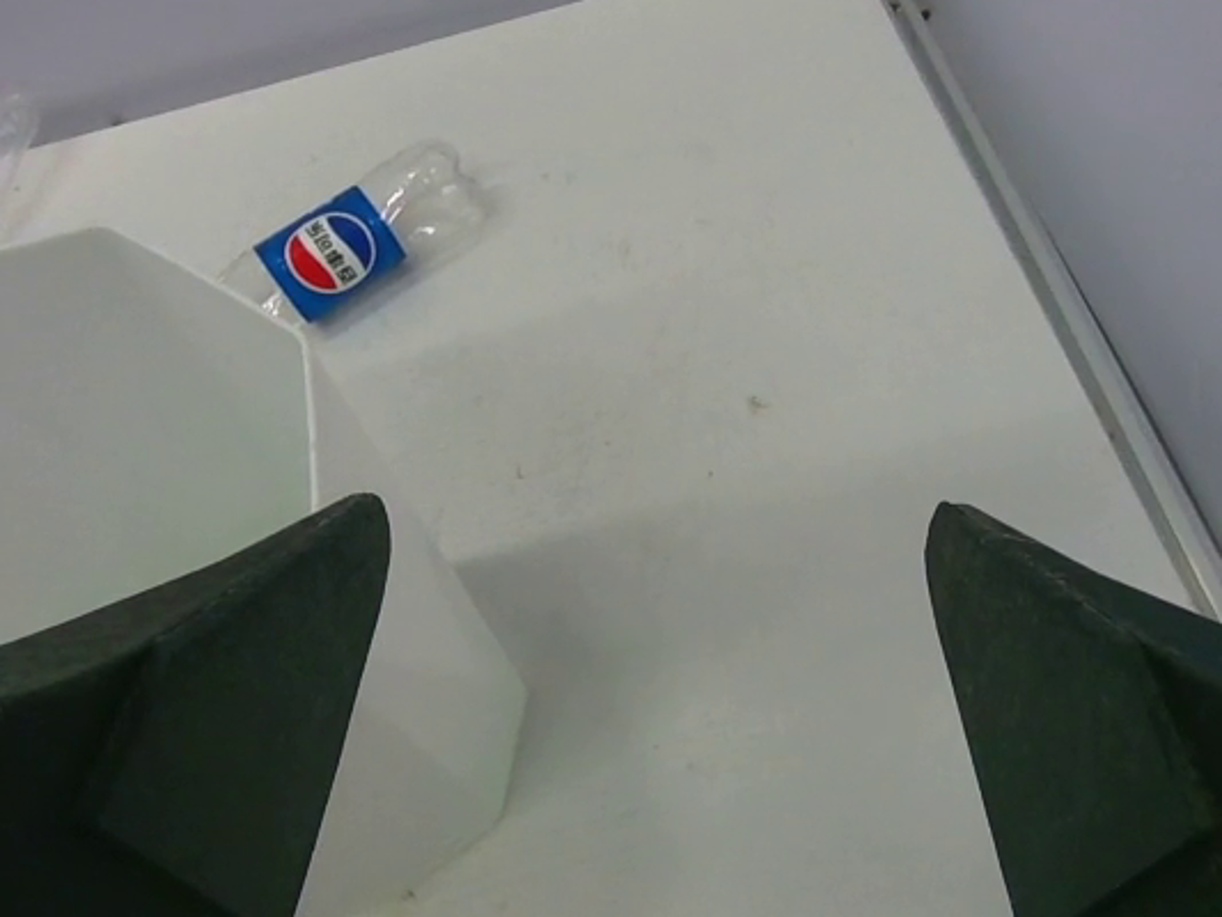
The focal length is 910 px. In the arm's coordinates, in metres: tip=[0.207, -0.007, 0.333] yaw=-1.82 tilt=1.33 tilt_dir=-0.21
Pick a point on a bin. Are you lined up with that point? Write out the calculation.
Bin: at (129, 452)
Going straight down, the gripper lands at: (749, 740)
Error right in the image ≈ -0.223 m
Error up in the image ≈ 0.083 m
Image right, in the arm's axes = (cos(yaw), sin(yaw)) = (cos(-1.82), sin(-1.82)) = (-0.247, -0.969)
Image up, in the arm's axes = (-sin(yaw), cos(yaw)) = (0.969, -0.247)
Move = error right · image right + error up · image up = -0.223 · (-0.247, -0.969) + 0.083 · (0.969, -0.247) = (0.136, 0.196) m
Goal = tip + move = (0.207, -0.007) + (0.136, 0.196) = (0.343, 0.189) m
Length of the move = √(0.136² + 0.196²) = 0.239 m
Lined up (within 0.02 m)? 0.239 ≥ 0.02, so no
